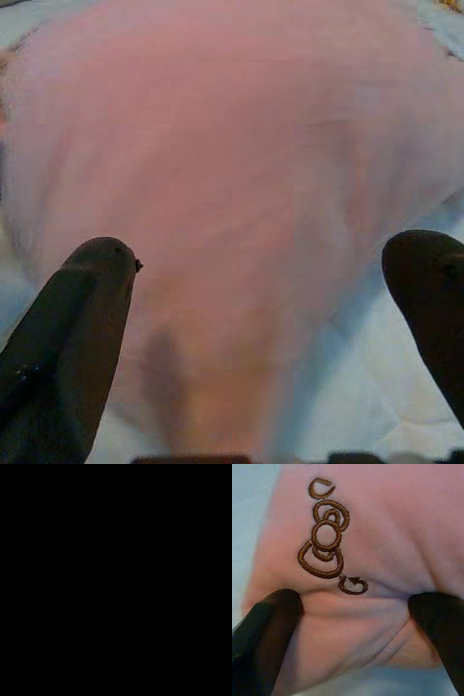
Please report the distance between the lens and the pink pillow located at 382,536. Reply in plain English. Judging by eye, the pink pillow located at 382,536 is 8 cm from the camera.
For this image, determine the depth of the surface at 371,585. Reply in plain English. From the lens, the surface at 371,585 is about 9 cm away.
Tell me the distance between the camera and the surface at 427,511. Reply in plain English. The scene depth at the surface at 427,511 is 8 cm.
Estimate the distance between the camera and the surface at 447,667. Reply in plain English. The distance from the camera to the surface at 447,667 comes out to 8 cm.
